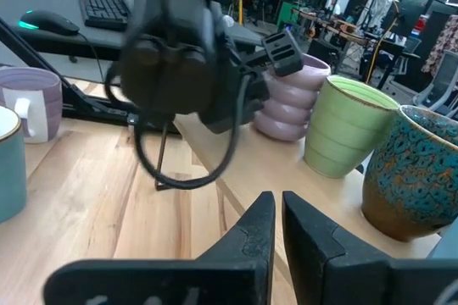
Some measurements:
How far do I need to slide sideways to line up with the teal mug seen at (x=4, y=138)? A rough figure will do. Tell me briefly.
Answer: Around 267 mm left.
How far do I need to slide sideways to line up with the green mug seen at (x=354, y=109)? A rough figure will do. Tell me briefly.
Answer: Around 91 mm right.
